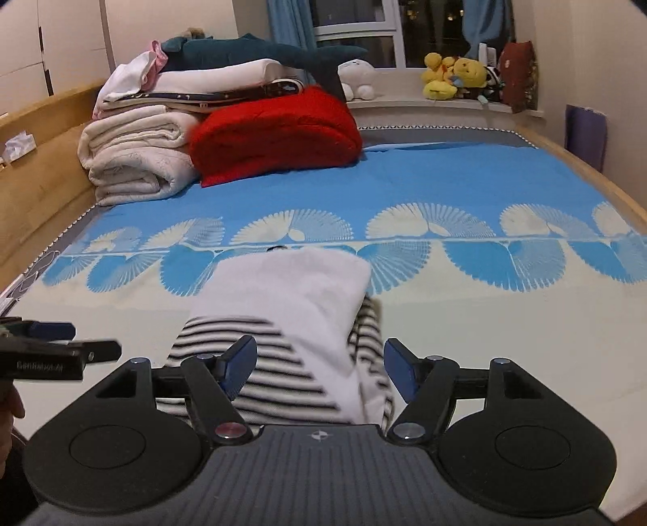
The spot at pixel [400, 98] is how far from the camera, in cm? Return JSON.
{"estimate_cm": 127.0}
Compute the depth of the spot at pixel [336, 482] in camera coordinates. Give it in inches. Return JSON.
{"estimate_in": 1.7}
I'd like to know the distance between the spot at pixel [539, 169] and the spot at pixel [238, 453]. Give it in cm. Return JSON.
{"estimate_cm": 112.2}
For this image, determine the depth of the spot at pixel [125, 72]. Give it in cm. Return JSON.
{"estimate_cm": 83.2}
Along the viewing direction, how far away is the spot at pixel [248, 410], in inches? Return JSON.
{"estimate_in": 11.1}
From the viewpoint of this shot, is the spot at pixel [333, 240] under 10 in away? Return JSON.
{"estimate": false}
